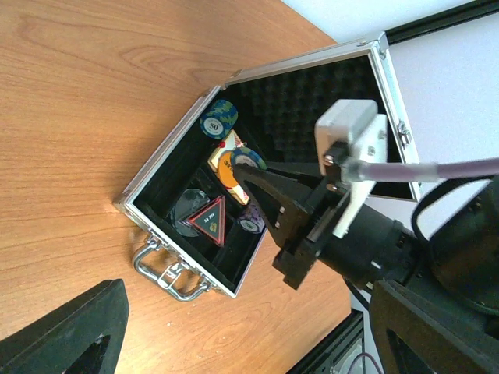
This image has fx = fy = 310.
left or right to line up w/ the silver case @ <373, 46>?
right
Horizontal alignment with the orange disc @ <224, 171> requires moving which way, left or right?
left
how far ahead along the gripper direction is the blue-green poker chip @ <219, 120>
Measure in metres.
about 0.322 metres
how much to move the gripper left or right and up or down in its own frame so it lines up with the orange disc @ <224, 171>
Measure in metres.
left: 0.033 metres; down: 0.079 metres
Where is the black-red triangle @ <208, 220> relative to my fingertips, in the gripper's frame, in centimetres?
left: 5.2 centimetres; down: 13.2 centimetres; forward: 27.0 centimetres
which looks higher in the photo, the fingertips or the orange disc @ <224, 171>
the orange disc @ <224, 171>
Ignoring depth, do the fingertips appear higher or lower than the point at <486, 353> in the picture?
higher
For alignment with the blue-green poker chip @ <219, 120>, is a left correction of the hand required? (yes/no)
yes
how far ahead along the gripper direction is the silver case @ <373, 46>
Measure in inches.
about 8.3 inches
